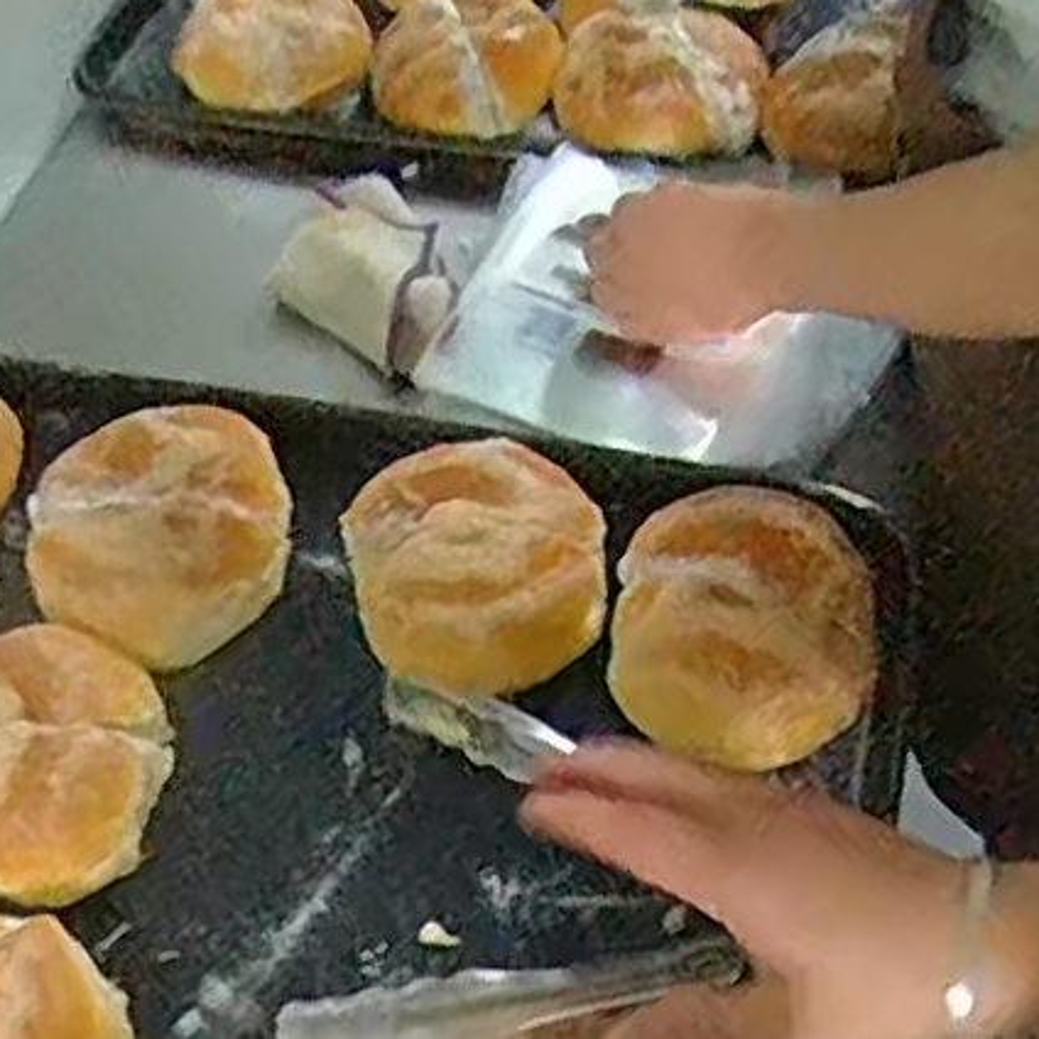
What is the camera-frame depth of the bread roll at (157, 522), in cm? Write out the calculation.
Opposite edges: (25, 541), (291, 541)
Real size across the line of sight ≈ 12.8 cm
Apparent size = 291 - 25 = 266 px
Focal length ≈ 1430 px
Depth = focal length · real size / apparent size = 1430 · 12.8 / 266 = 68.8 cm
